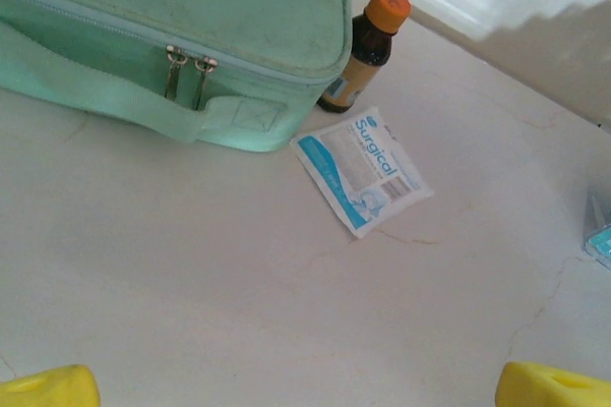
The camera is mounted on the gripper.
If the photo were cut vertically halfway between the mint-green pouch at (229, 68) and the brown bottle at (386, 11), would the mint-green pouch at (229, 68) be on the left or right piece? Answer: Left
For someone standing behind the camera and facing the same way, is the mint-green pouch at (229, 68) to their left or right of the brown bottle at (386, 11)? Answer: Left
